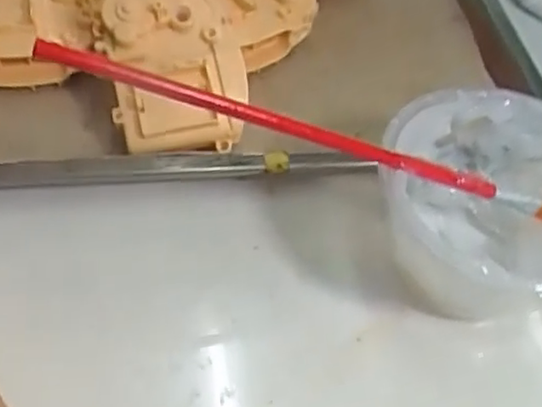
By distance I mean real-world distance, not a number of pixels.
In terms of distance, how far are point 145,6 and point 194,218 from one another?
4.35 inches

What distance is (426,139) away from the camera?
1.055 feet

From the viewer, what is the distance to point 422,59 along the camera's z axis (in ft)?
1.455

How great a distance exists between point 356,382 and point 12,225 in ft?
0.593

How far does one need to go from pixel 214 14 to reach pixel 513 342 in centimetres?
22.2

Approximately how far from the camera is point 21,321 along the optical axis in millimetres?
295

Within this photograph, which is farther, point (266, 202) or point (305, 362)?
point (266, 202)

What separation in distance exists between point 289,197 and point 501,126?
11.1 centimetres

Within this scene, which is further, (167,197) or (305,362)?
(167,197)

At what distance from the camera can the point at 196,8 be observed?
1.128ft

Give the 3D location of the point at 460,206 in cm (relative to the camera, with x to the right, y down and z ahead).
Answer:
(10.0, 0.2, 34.4)

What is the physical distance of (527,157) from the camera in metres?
0.333

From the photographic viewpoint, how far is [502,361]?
30.1 centimetres

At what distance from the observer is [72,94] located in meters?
0.363

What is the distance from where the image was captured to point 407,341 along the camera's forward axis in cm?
30.3

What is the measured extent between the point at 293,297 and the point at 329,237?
0.038 metres

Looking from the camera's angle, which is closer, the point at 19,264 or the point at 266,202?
the point at 19,264

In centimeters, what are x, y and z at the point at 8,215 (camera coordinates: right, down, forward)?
(-13.0, 0.6, 32.0)

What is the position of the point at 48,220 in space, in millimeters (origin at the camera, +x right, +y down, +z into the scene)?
(-110, 8, 321)

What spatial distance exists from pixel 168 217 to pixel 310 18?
0.154 meters

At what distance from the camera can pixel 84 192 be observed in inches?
13.06
